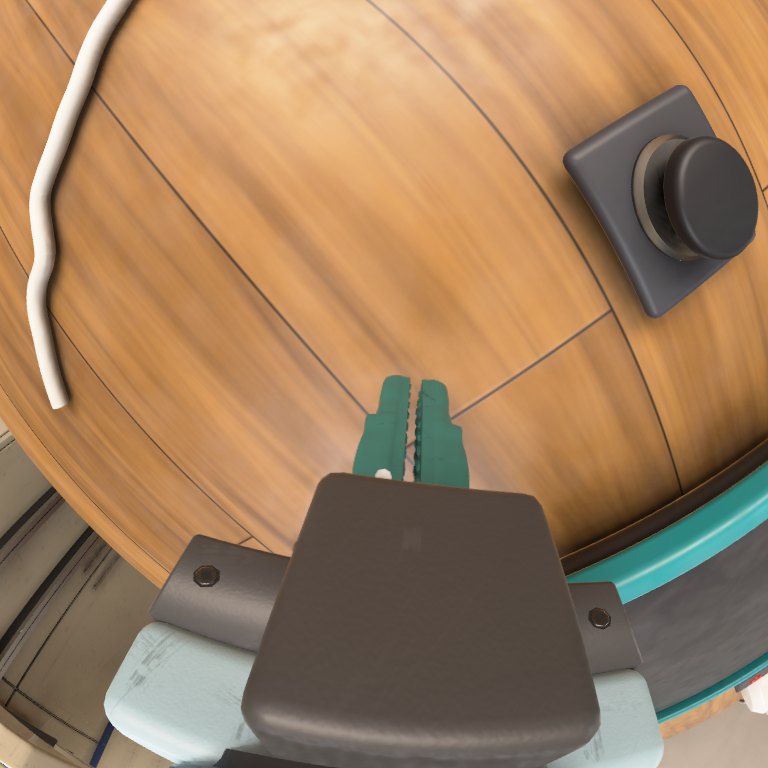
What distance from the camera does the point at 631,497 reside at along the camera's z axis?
8.59 inches

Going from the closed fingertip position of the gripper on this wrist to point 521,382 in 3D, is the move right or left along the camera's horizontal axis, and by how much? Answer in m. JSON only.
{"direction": "right", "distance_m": 0.059}

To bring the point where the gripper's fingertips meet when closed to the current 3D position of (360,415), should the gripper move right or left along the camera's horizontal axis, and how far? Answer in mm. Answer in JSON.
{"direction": "left", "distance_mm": 26}

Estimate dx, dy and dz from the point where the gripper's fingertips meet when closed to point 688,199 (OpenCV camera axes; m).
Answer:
(0.100, -0.073, -0.070)

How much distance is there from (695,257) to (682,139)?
5.5 centimetres

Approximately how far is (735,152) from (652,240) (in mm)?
59

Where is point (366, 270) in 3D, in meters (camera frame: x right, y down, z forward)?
(-0.008, -0.054, 0.176)

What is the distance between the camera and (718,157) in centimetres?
8.8

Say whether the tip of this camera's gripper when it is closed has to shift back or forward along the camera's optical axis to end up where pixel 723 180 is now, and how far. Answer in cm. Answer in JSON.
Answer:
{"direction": "back", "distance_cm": 7.6}

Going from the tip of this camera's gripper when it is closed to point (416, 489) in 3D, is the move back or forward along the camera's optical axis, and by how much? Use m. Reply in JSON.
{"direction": "back", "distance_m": 0.120}

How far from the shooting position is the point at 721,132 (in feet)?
0.390

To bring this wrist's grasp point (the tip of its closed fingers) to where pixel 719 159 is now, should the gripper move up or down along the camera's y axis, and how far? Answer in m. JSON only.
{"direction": "up", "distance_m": 0.092}

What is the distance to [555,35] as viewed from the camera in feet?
0.381

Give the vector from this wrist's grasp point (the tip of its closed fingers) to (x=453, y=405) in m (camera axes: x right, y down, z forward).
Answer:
(0.024, 0.007, 0.033)

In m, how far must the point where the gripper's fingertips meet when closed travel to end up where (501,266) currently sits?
0.074

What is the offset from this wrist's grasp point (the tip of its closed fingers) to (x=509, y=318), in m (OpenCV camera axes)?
(0.049, -0.037, 0.011)

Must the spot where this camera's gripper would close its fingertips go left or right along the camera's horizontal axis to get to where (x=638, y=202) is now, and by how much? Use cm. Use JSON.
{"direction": "right", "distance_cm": 9.5}

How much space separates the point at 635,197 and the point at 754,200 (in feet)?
0.188

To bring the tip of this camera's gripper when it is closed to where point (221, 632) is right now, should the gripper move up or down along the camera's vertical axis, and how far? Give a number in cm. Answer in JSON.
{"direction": "down", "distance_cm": 3.2}

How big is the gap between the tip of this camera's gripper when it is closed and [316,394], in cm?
6.2
